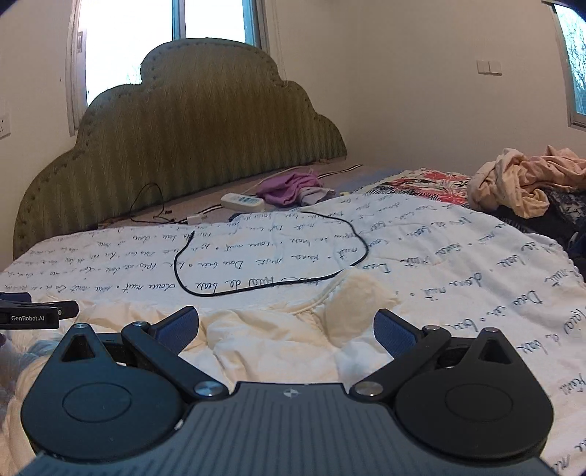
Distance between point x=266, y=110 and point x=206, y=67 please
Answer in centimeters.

I'd say 43.4 centimeters.

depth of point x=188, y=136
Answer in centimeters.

Roughly 111.0 centimeters from the viewpoint.

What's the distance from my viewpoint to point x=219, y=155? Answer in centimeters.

125.3 centimeters.

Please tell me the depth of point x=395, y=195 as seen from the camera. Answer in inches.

Approximately 22.8 inches.

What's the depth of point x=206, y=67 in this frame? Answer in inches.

Estimated at 42.0 inches.

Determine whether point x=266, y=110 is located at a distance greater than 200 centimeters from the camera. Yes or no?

No

